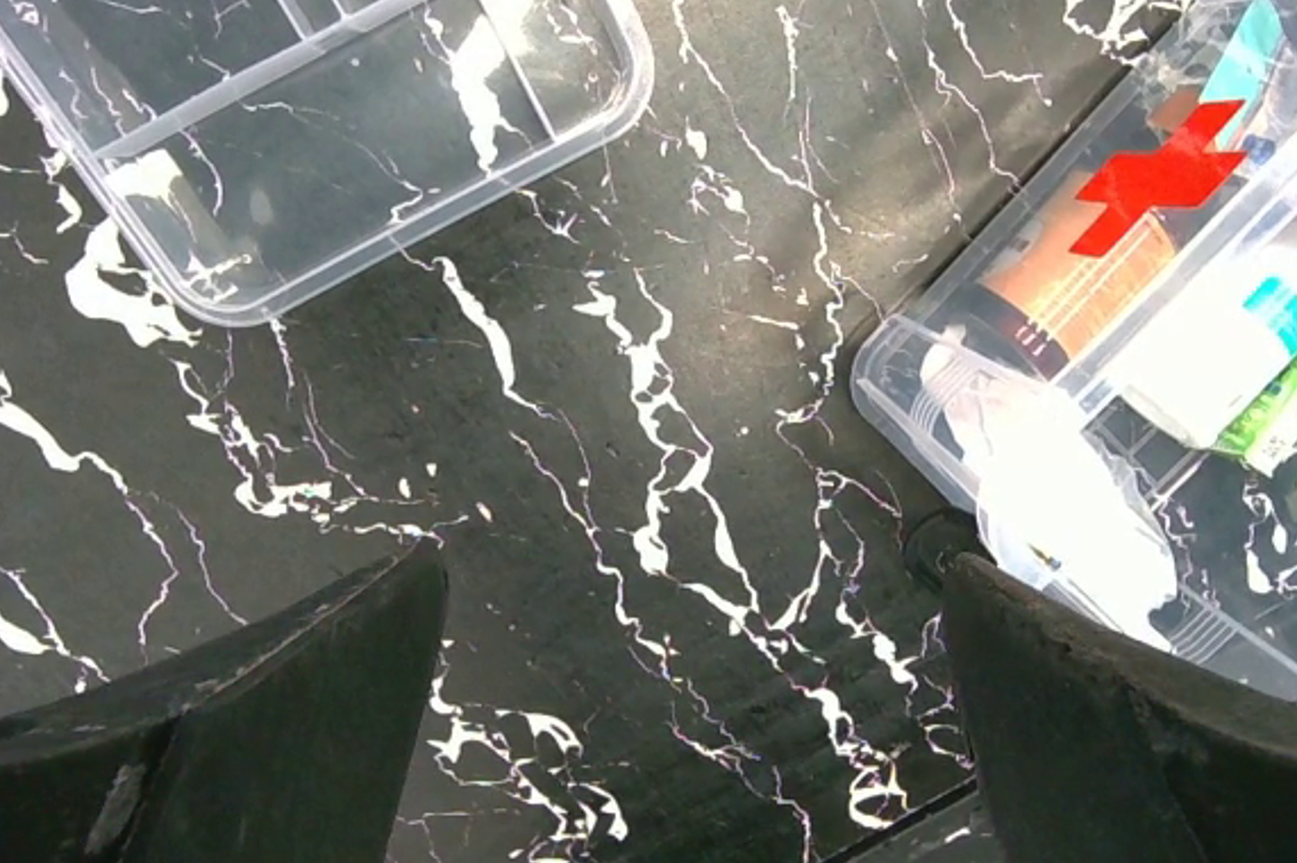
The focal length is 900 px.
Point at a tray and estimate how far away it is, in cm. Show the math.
Pixel: (330, 110)
Endpoints: (37, 115), (641, 115)
Span in the image = 641 - 37 = 604 px
Real span: about 16.7 cm
Depth = focal length * real span / span in the image = 900 * 16.7 / 604 = 24.9 cm
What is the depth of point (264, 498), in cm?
30.6
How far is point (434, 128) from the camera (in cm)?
27.3
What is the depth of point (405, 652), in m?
0.131
